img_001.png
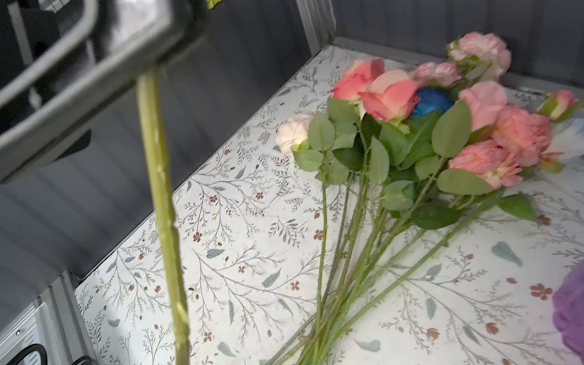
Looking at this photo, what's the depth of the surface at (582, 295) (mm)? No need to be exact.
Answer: 353
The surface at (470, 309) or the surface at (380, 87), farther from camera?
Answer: surface at (380, 87)
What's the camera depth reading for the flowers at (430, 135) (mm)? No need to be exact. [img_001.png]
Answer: 490
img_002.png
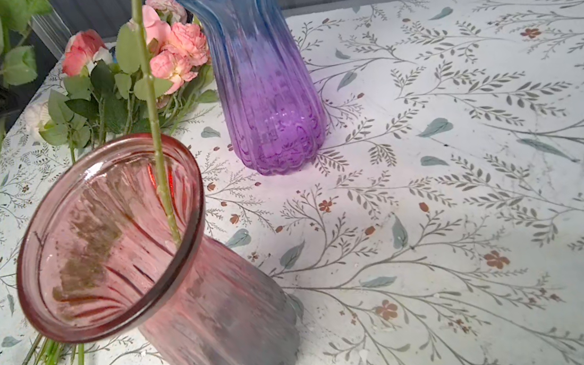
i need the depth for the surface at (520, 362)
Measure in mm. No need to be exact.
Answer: 289
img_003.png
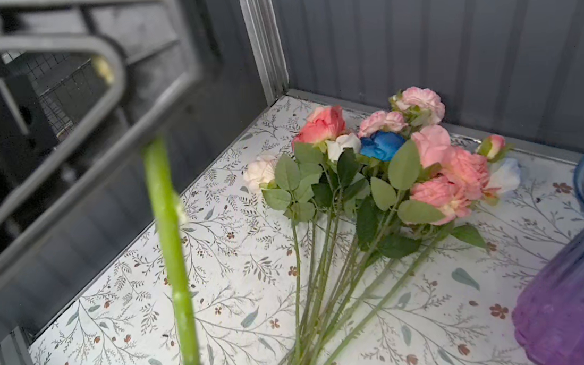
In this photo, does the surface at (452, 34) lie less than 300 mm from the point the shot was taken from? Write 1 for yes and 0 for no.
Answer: 0
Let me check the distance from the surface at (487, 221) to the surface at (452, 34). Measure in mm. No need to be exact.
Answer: 261
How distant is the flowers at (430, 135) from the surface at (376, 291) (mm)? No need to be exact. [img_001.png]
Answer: 190
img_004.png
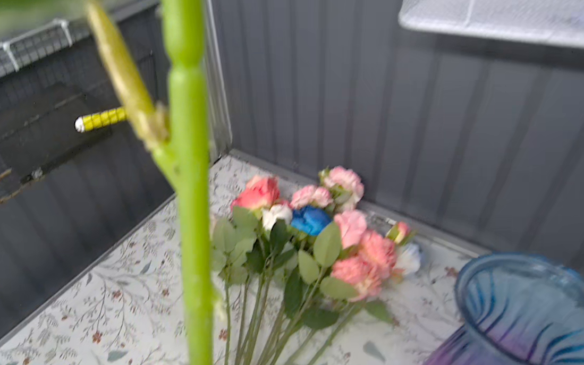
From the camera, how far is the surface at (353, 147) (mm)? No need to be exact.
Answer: 708
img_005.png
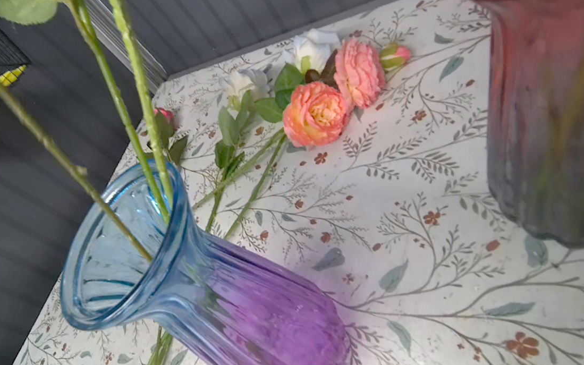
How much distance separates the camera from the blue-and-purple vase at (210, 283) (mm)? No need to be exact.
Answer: 212
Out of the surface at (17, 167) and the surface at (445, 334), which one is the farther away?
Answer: surface at (17, 167)
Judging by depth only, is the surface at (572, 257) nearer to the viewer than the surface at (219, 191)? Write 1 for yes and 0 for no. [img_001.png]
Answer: 1
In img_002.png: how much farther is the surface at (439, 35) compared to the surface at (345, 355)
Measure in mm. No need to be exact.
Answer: 170
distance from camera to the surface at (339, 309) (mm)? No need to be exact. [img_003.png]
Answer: 491
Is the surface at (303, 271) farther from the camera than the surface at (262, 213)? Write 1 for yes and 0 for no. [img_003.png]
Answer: 0
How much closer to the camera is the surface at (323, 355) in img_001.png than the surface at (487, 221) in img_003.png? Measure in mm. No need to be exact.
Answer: 124
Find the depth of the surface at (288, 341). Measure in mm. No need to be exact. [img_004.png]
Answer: 528
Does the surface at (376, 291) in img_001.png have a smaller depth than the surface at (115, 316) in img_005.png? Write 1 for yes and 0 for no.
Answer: 0
